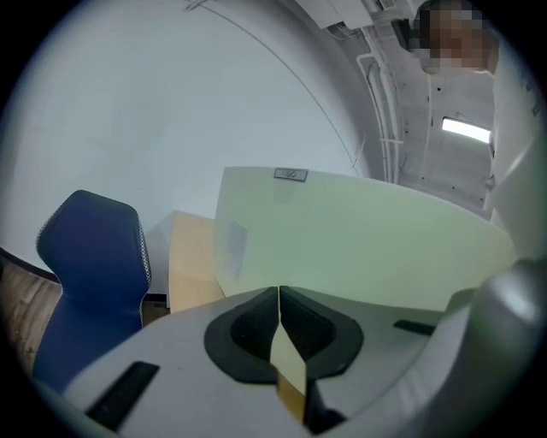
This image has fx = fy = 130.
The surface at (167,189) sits 0.59 m from the camera.
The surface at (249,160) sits 0.83 m from the camera.
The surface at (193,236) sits 0.48 m from the camera.
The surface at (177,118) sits 0.48 m from the camera.
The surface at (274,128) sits 0.86 m from the camera.
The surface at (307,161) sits 1.17 m from the camera.
